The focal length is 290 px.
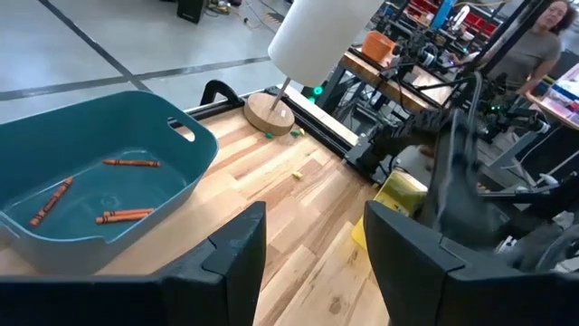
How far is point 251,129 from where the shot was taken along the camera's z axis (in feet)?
2.48

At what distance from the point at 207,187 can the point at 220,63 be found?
272.6 cm

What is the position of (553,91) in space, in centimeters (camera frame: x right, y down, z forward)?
(317.4, -90.3, 351.6)

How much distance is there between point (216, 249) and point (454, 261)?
53mm

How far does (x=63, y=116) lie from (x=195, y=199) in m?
0.23

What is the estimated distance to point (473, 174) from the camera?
0.34 metres

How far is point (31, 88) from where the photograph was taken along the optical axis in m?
1.71

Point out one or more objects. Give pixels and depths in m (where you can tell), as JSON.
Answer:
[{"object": "teal bin", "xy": [136, 119], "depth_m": 0.507}, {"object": "person", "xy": [543, 27]}]

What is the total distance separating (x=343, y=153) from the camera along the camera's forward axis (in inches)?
33.16

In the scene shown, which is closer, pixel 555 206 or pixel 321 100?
pixel 555 206

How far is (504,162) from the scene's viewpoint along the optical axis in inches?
154.40

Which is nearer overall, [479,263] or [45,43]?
[479,263]

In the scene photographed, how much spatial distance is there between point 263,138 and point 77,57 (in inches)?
82.96

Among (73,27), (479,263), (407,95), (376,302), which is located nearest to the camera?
(479,263)

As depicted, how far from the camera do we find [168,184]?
0.52 metres

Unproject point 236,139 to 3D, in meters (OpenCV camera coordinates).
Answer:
(-0.131, -0.061, 0.703)

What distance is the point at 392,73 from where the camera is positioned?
5.707ft

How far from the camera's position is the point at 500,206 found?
681 millimetres
